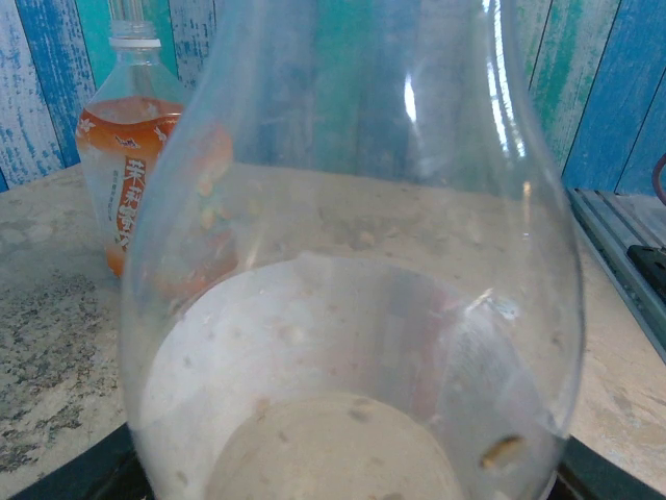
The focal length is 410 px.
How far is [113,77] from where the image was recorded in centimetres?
27.1

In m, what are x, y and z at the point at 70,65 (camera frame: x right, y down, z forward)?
(-0.389, -0.272, 0.591)

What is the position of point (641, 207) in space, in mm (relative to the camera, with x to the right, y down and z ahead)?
(437, -61, 573)

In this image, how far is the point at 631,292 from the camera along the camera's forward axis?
0.388m

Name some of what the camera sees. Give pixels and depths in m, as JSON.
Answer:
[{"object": "orange-labelled bottle", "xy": [130, 167], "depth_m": 0.284}]

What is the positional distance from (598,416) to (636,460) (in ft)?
0.098

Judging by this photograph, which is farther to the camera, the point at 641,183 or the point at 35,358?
the point at 641,183

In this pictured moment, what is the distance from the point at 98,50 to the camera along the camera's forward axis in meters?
0.636

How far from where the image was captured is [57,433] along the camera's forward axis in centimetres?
22.4

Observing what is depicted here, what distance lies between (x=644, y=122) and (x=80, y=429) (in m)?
0.729

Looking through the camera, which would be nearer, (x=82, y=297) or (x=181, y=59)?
(x=82, y=297)

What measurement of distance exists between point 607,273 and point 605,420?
214 mm

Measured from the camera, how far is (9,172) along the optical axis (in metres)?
0.527

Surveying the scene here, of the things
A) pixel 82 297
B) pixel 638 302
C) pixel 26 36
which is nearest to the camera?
pixel 82 297

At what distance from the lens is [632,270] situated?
417 millimetres

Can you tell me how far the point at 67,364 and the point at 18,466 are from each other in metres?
0.072

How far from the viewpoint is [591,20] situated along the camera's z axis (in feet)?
1.710

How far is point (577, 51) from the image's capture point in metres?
0.541
